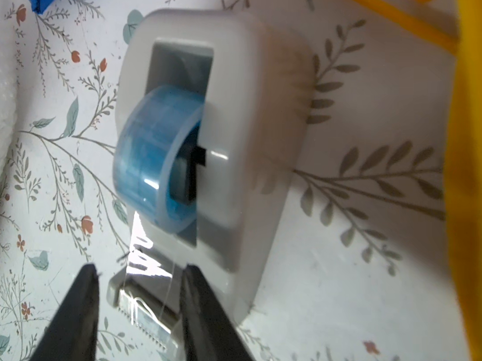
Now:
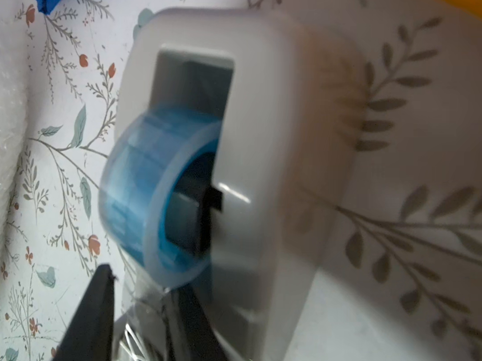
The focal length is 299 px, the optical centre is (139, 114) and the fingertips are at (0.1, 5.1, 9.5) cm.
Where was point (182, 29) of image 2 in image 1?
[172, 26]
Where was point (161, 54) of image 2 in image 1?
[155, 46]
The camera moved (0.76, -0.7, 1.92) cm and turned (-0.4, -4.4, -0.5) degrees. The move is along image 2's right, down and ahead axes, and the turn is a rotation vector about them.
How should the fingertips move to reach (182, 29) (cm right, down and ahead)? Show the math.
Same point in image 1: (172, 26)
Lens distortion: small, but non-square pixels can throw off triangulation
Depth by eye: about 7.6 cm
Right of the camera: about 1.1 cm
Down from the camera: about -2.0 cm
Offset = (right, down, depth) - fingertips = (1.1, -2.0, 7.6) - (0.1, 5.1, 9.5) = (1.0, -7.1, -1.9) cm
Between the fingers? no
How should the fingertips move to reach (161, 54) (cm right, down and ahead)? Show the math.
Same point in image 1: (155, 46)
Lens distortion: small
Corrected for the turn = (155, 46) rotated by (0.4, 4.4, 0.5) degrees = (179, 44)
Shift in x = 179 - 161 = 18 px
Pixels from centre = 179 - 139 = 40 px
Depth = (focal length * move right - pixels from centre * move ahead) / shift = (299 * 0.76 - 40 * 1.92) / 18 = (227.24 - 76.8) / 18 = 150.44 / 18 = 8.4 cm
Right of the camera: about 0.6 cm
Down from the camera: about -1.5 cm
Offset = (right, down, depth) - fingertips = (0.6, -1.5, 8.4) - (0.1, 5.1, 9.5) = (0.5, -6.6, -1.1) cm
Between the fingers? no
